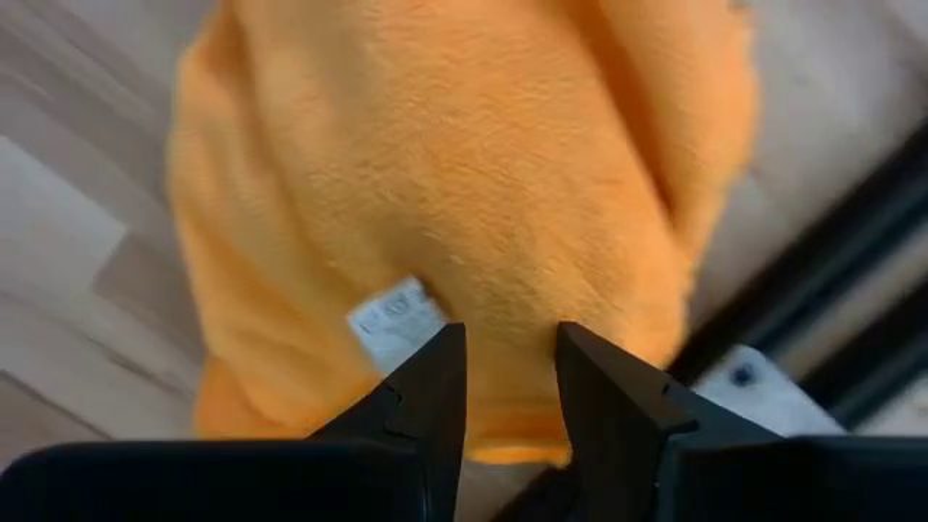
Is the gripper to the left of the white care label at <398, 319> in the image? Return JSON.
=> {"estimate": false}
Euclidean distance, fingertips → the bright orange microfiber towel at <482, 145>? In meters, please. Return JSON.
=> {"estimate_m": 0.045}
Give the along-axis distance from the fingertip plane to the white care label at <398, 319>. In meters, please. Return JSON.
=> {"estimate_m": 0.008}
